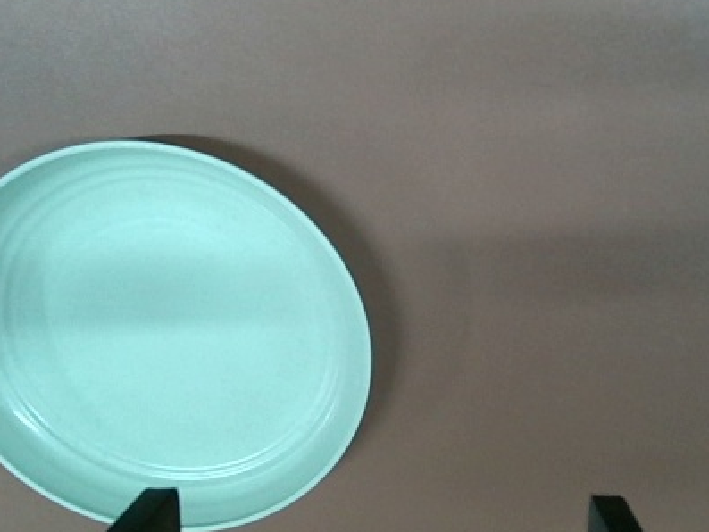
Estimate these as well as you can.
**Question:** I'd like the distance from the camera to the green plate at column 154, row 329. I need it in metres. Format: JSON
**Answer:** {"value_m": 0.350}

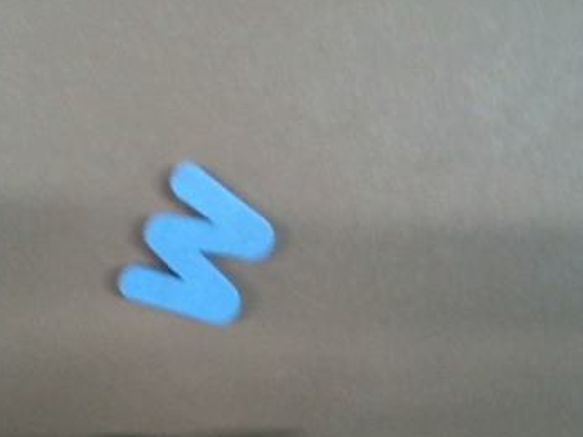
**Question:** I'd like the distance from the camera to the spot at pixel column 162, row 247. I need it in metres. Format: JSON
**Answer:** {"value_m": 0.167}

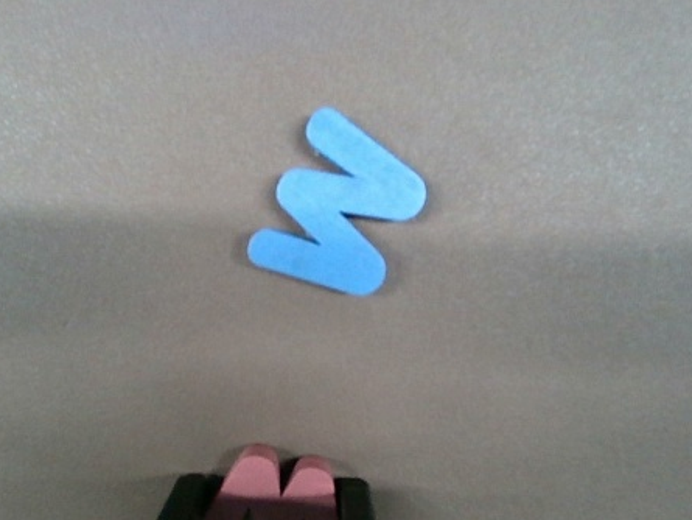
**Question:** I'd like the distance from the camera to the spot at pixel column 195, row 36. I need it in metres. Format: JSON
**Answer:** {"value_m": 0.139}

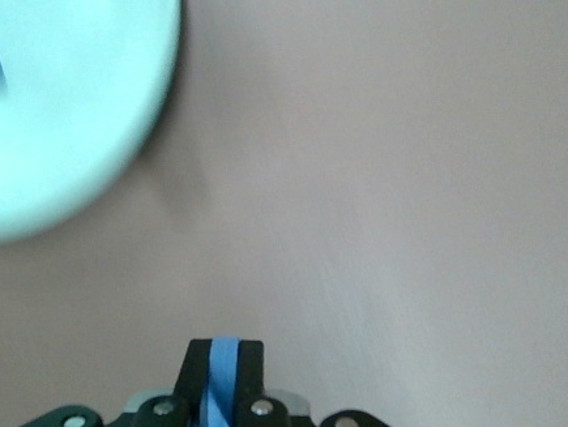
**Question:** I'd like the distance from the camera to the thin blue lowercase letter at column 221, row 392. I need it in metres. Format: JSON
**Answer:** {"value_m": 0.137}

